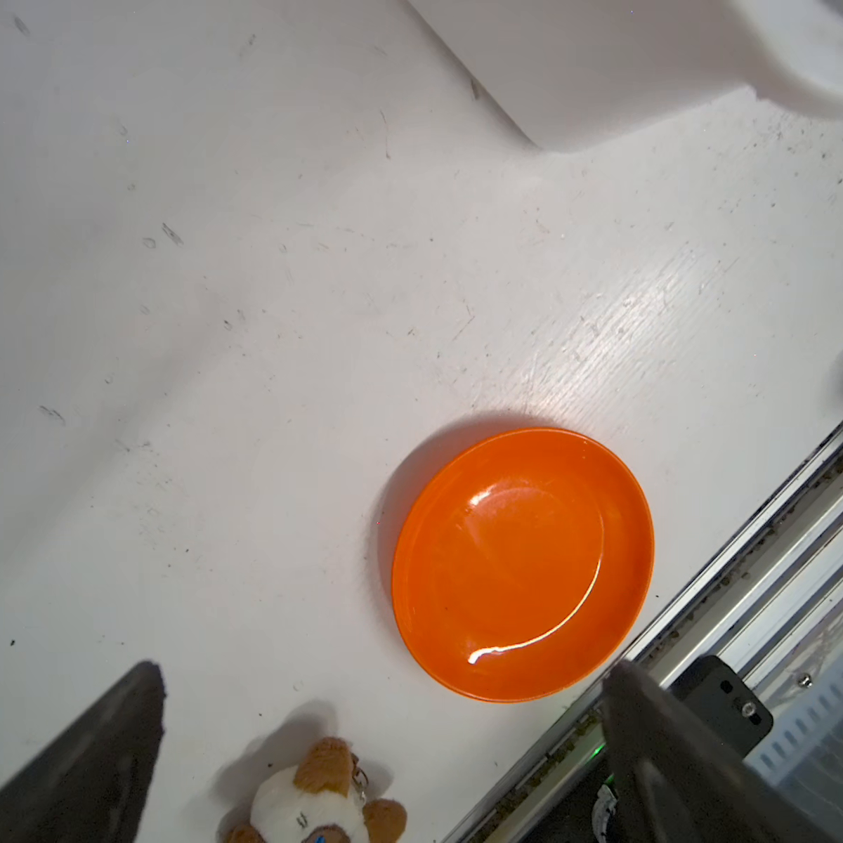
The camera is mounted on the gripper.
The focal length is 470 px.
Query: What lateral offset separates the orange plate located at x=523, y=551 from the gripper's fingertips in centimeters?
Result: Close to 8.3 centimeters to the right.
Query: Estimate how much forward motion is left before the fingertips come level with the orange plate located at x=523, y=551. I need it in centimeters.
Result: About 14.7 centimeters, forward only.
